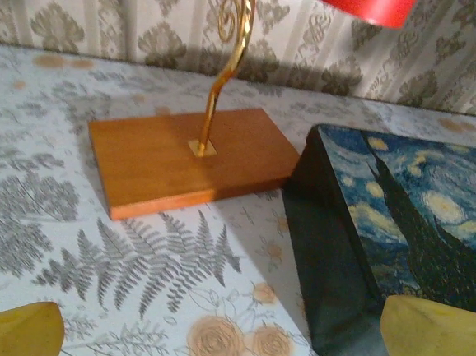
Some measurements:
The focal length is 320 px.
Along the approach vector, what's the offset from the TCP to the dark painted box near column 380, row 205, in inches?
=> 5.2 inches.
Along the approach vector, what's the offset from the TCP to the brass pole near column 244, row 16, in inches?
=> 7.2 inches.
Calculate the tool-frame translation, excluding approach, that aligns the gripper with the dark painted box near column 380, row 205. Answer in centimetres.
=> 11.4 centimetres right / 3.1 centimetres down.
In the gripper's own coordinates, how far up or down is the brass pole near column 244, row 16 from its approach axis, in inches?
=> 3.5 inches up.
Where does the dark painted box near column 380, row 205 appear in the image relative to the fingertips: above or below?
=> Above.
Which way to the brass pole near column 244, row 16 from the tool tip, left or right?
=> Right.
